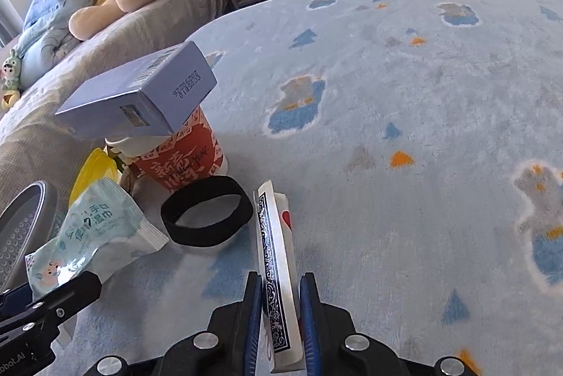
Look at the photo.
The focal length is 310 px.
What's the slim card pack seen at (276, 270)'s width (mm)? ~13 millimeters
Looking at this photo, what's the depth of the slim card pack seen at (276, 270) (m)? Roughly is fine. ~0.12 meters
